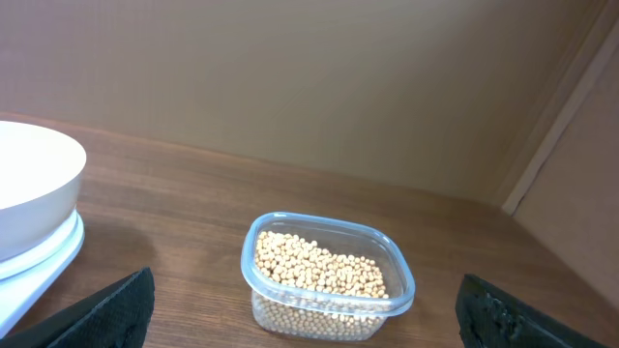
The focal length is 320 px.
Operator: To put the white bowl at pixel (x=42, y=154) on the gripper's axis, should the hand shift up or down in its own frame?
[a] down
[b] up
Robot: a
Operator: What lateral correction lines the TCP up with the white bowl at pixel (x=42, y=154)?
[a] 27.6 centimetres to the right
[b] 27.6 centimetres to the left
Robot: b
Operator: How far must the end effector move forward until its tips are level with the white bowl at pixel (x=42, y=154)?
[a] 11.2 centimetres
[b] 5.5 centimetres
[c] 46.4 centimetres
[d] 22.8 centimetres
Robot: d
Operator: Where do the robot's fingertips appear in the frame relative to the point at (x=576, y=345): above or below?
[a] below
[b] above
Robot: b
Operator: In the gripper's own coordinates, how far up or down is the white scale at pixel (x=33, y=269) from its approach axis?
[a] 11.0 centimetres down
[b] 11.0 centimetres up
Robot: a
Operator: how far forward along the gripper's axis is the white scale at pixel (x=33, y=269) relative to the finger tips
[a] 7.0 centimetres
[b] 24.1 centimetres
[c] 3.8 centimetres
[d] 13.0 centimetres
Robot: d
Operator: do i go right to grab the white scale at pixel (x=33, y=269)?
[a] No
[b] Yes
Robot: a
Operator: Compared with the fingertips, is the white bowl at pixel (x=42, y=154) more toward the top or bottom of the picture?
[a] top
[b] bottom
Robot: a
